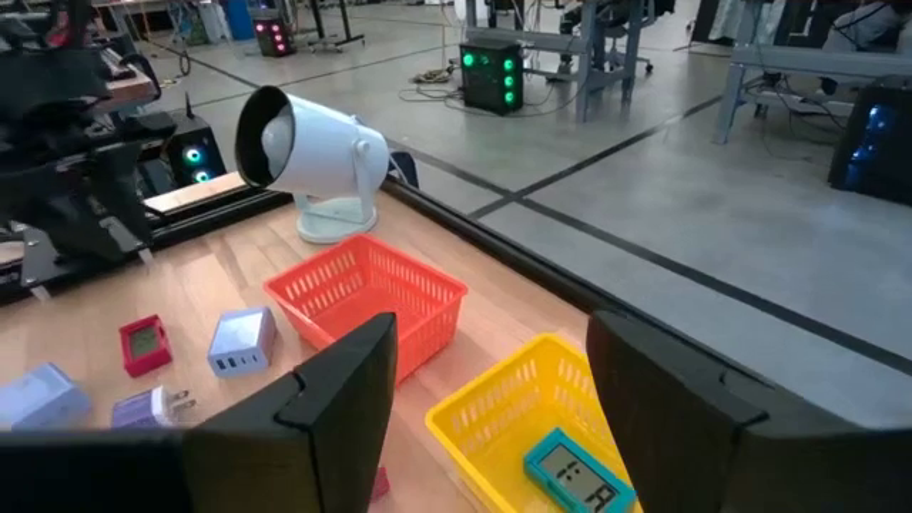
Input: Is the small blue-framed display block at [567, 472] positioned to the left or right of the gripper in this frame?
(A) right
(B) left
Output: A
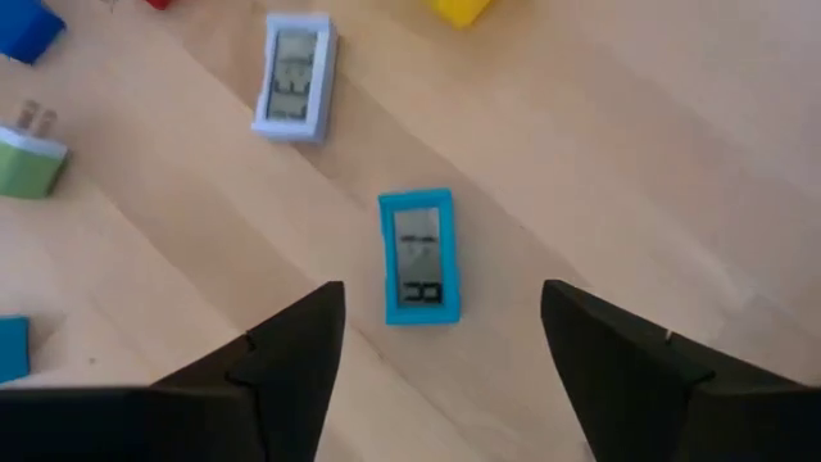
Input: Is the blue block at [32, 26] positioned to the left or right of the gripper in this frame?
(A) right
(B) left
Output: B
